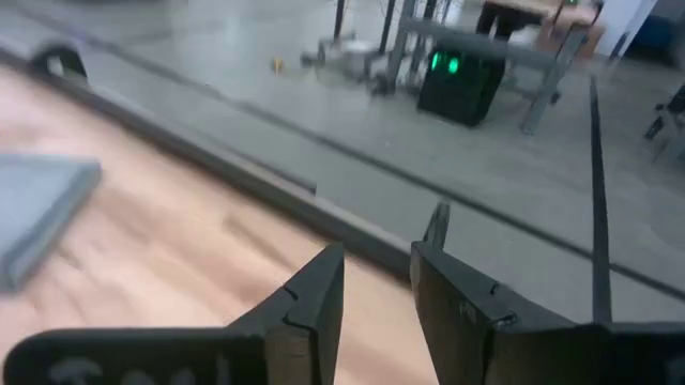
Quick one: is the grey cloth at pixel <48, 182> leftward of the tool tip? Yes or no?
Yes

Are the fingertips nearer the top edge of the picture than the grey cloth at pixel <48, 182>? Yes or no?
No.

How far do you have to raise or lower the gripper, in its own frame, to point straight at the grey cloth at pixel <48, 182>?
The gripper should go 1.8in down.

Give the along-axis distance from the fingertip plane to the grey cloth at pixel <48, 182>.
Roughly 8.0in ahead of the tips.

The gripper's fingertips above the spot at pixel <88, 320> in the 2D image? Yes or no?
Yes.

